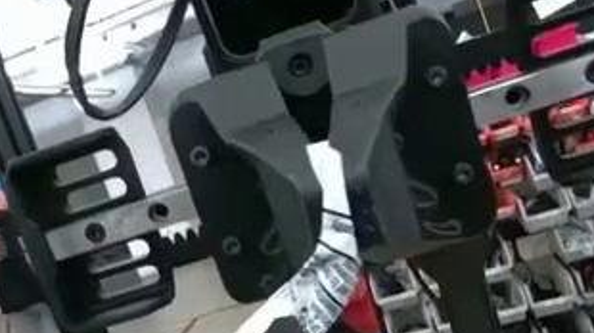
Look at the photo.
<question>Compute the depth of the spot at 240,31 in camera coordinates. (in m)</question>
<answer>0.202 m.</answer>
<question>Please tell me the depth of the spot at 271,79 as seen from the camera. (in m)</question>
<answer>0.173 m.</answer>
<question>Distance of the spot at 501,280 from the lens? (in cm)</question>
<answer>216.2 cm.</answer>
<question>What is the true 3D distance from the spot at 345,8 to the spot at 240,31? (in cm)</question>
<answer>3.4 cm.</answer>
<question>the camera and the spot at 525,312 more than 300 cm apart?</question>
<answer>No.</answer>
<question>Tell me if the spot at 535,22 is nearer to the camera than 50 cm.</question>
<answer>Yes.</answer>
